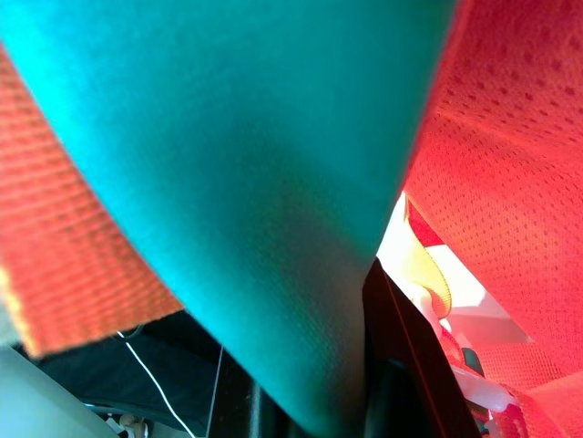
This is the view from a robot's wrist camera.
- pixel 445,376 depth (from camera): 0.062 meters
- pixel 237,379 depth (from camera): 0.060 meters
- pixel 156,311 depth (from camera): 0.066 meters
